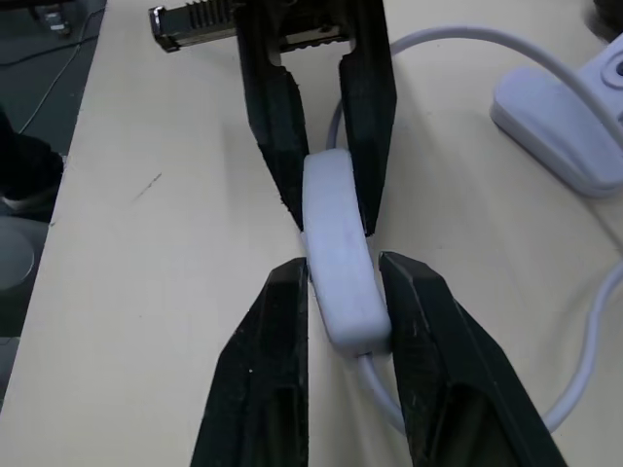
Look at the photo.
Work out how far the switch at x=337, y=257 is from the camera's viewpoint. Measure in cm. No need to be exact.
9 cm

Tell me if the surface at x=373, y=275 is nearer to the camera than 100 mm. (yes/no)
yes

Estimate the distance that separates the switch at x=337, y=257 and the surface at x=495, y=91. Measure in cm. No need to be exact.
17 cm

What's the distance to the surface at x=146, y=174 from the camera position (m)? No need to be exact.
0.19 m

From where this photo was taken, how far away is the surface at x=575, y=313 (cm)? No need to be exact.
16 cm

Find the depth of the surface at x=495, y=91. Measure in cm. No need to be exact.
20 cm

